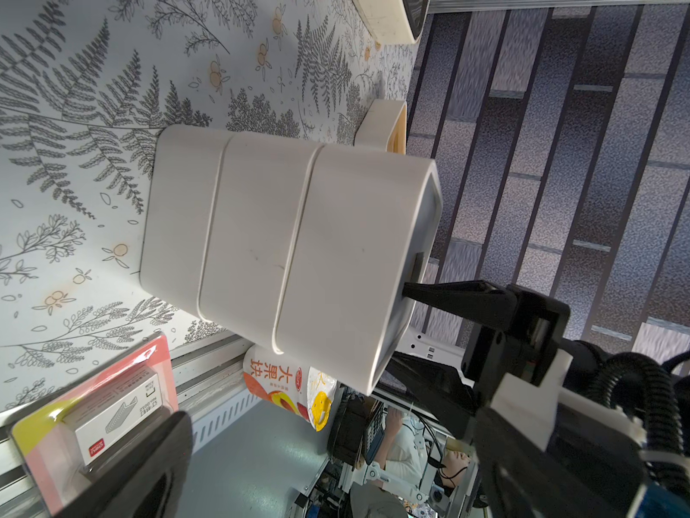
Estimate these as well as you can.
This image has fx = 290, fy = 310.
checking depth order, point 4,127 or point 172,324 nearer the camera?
Point 4,127.
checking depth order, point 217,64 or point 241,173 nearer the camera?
Point 241,173.
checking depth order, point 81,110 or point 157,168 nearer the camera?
Point 81,110.
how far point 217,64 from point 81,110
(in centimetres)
Around 10.7 cm.
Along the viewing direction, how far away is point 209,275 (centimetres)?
Around 17.9 cm.
